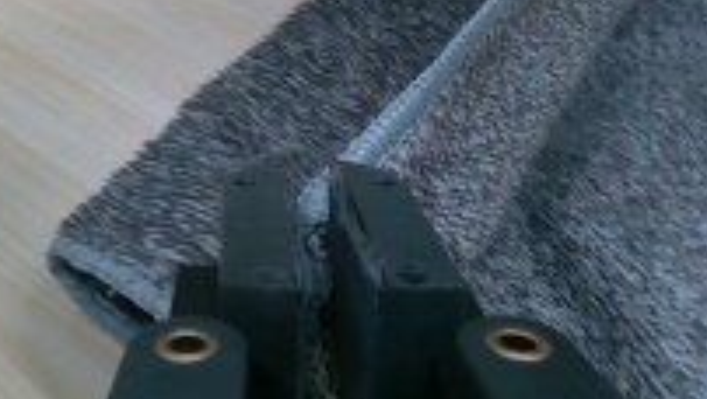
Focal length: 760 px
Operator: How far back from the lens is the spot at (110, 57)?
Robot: That's 233 millimeters.
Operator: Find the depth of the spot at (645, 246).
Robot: Maybe 194 millimeters.
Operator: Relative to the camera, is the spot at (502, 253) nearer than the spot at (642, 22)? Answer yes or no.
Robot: yes
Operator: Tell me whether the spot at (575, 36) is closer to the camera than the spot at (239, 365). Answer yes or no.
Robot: no
